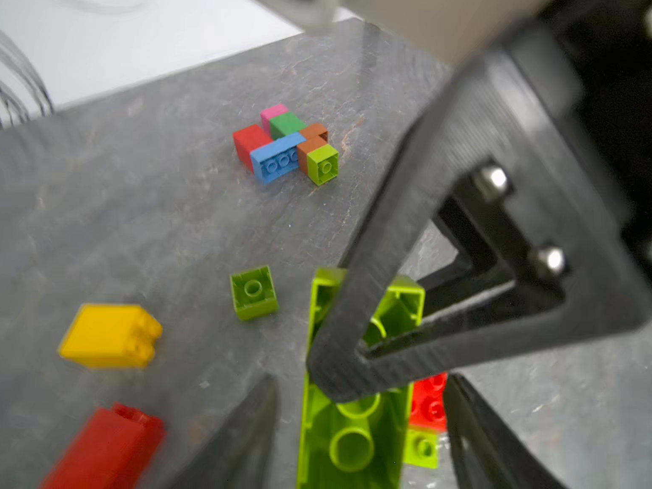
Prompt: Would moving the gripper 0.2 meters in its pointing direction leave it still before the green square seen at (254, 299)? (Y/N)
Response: N.

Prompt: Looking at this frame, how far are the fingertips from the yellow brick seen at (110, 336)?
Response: Around 196 millimeters, I'd say.

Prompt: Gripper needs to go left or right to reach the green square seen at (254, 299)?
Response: Pretty sure it's left.

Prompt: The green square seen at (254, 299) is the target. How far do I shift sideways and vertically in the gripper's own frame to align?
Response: It's 87 millimeters left and 60 millimeters down.

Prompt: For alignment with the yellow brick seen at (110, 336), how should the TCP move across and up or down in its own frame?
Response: You'd move 170 millimeters left and 56 millimeters down.

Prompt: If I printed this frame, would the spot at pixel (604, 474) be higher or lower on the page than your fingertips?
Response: In the frame, the spot at pixel (604, 474) appears lower than the fingertips.

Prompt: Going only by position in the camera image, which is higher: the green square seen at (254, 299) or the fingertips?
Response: In the camera image, the green square seen at (254, 299) appears higher than the fingertips.

